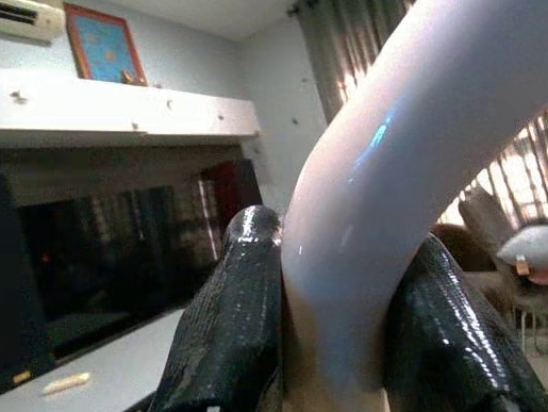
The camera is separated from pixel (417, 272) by 2.5 in.
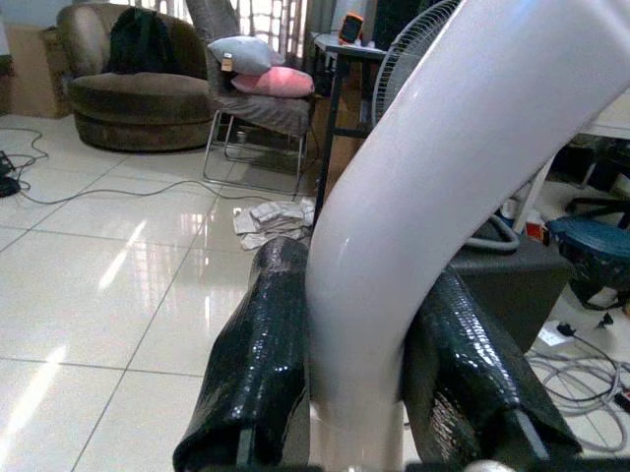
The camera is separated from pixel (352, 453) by 3.3 in.
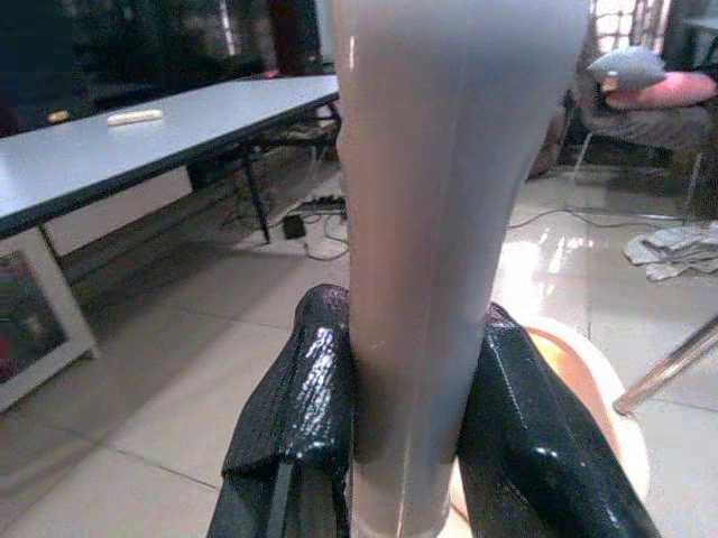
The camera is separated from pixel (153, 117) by 41.1 in.
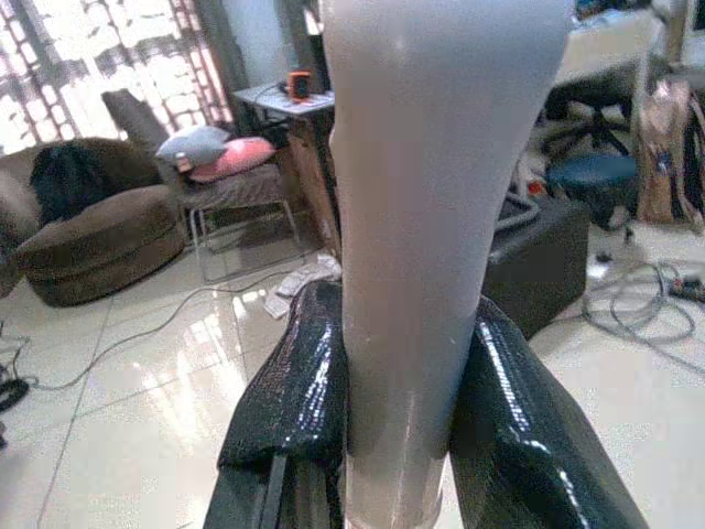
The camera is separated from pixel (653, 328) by 42.5 in.
